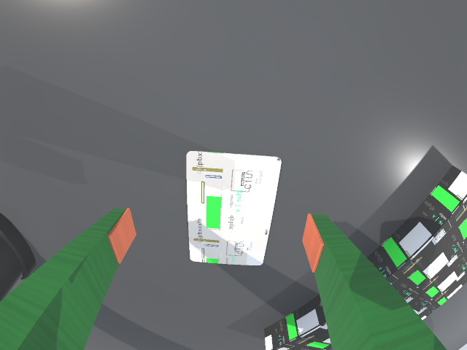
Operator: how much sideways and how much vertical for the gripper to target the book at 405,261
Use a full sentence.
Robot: In its own frame, the gripper should go toward the book at 405,261 by 0.134 m to the right and 0.041 m down.
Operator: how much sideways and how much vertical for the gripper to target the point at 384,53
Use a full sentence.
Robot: In its own frame, the gripper should go toward the point at 384,53 by 0.094 m to the right and 0.092 m up.
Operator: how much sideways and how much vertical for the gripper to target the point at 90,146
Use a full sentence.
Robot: In its own frame, the gripper should go toward the point at 90,146 by 0.083 m to the left and 0.033 m up.
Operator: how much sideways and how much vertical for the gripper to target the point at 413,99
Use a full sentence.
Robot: In its own frame, the gripper should go toward the point at 413,99 by 0.121 m to the right and 0.068 m up.
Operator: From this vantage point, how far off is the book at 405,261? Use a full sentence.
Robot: The z-distance from the camera to the book at 405,261 is 0.131 m.
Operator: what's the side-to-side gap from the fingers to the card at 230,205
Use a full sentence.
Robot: For the fingers to line up with the card at 230,205, the hand should shift 0.006 m to the right.
